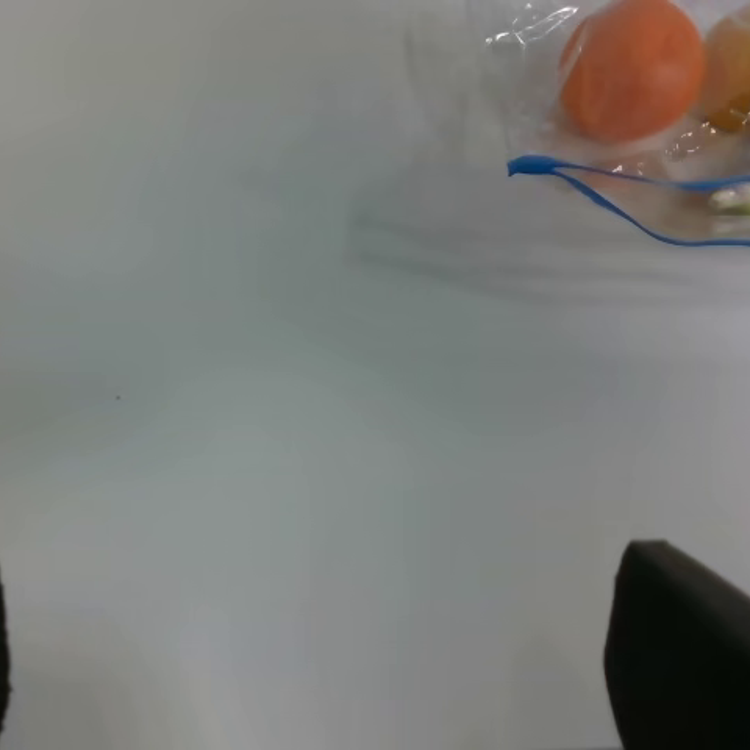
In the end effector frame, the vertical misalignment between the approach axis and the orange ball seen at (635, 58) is 0.04 m up.
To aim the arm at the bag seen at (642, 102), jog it 0.16 m right and 0.02 m up.
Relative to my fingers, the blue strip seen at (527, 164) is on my right.
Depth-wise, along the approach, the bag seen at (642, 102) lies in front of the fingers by 0.34 m.
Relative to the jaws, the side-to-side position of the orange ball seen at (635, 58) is 0.15 m right.
